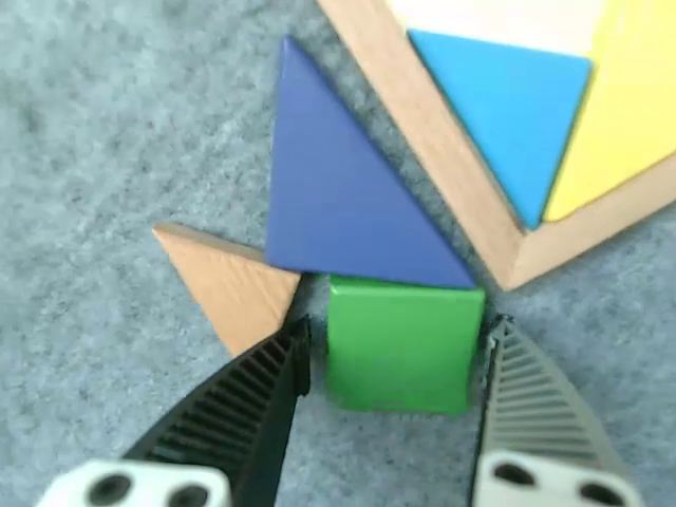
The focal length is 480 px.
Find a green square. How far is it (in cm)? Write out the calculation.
Position in the image: (402, 340)
Edge pixels: (329, 341), (473, 355)
Span in the image = sqrt((473 - 329)^2 + (355 - 341)^2) = 145 px
Actual span ≈ 3.4 cm
Distance from the camera = focal length * actual span / span in the image = 480 * 3.4 / 145 = 11.3 cm
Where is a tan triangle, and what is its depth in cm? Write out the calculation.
Position in the image: (243, 295)
Edge pixels: (191, 294), (258, 250)
Span in the image = sqrt((258 - 191)^2 + (294 - 250)^2) = 80 px
Actual span ≈ 1.9 cm
Distance from the camera = focal length * actual span / span in the image = 480 * 1.9 / 80 = 11.4 cm
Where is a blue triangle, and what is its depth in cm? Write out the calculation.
Position in the image: (345, 219)
Edge pixels: (265, 247), (385, 158)
Span in the image = sqrt((385 - 265)^2 + (247 - 158)^2) = 149 px
Actual span ≈ 3.2 cm
Distance from the camera = focal length * actual span / span in the image = 480 * 3.2 / 149 = 10.3 cm
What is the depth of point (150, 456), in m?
0.080
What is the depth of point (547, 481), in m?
0.070
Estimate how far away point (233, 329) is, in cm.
11.7
